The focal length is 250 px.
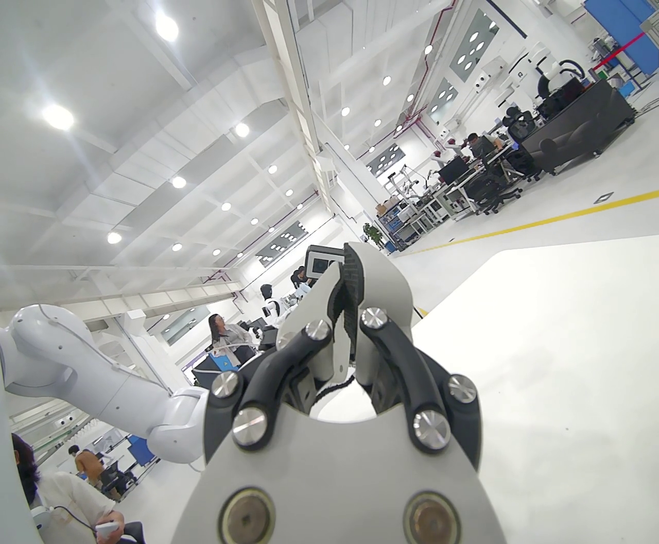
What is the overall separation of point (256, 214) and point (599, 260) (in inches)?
257.77

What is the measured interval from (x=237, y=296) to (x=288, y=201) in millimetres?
2943

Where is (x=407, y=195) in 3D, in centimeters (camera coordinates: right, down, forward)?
(205.3, -166.8, 657.5)

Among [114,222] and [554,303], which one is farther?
[114,222]

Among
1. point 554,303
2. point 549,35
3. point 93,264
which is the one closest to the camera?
point 554,303

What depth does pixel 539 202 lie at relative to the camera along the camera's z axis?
2912 millimetres

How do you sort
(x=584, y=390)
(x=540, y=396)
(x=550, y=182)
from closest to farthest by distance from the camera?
(x=584, y=390), (x=540, y=396), (x=550, y=182)

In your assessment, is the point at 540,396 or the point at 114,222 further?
the point at 114,222

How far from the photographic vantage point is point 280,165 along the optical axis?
5.548m

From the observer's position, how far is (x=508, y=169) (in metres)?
4.435

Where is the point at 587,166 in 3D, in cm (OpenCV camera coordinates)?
(299.8, -106.1, 267.1)

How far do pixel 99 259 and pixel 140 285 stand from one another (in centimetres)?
140.8

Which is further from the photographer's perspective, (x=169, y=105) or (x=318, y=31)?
(x=318, y=31)

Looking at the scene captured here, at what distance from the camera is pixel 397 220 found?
21.516ft

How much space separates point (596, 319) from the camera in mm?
251

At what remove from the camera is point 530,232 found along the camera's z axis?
2.389 meters

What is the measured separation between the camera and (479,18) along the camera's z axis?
17.594ft

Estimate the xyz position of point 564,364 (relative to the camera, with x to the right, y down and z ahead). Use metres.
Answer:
(0.242, 0.112, 0.239)

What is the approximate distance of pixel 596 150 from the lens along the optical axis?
2.679 m

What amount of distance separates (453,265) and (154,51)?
14.085ft

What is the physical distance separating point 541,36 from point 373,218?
5285 mm

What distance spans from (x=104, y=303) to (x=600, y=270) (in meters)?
6.561

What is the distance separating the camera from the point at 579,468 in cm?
15.5
